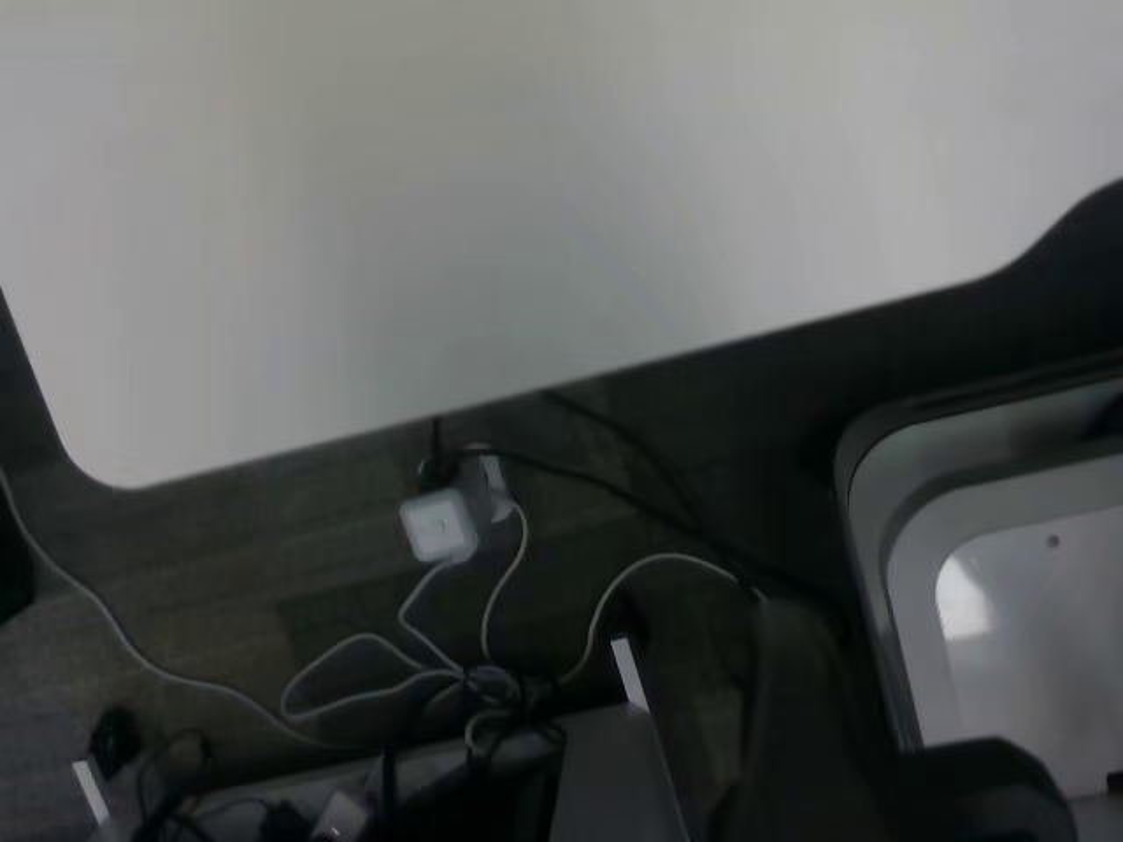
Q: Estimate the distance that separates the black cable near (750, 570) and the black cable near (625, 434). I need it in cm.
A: 25.5 centimetres
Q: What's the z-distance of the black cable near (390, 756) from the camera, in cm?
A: 154.4 centimetres
